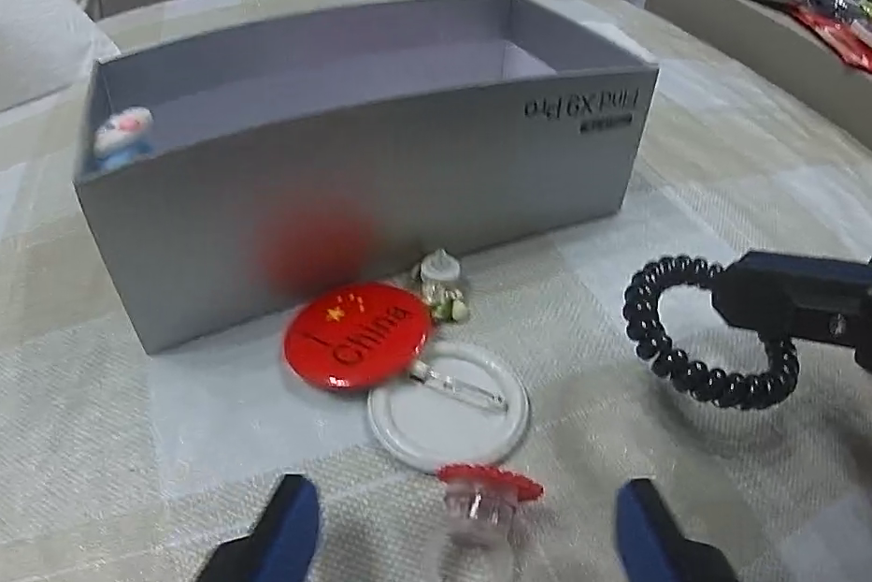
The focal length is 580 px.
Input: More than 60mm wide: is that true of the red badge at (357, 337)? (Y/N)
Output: N
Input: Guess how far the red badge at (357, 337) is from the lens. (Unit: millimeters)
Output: It's roughly 156mm from the lens.
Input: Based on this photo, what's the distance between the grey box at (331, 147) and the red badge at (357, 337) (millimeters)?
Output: It comes to 51mm.
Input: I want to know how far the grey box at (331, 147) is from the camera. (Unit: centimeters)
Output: 13.8cm.
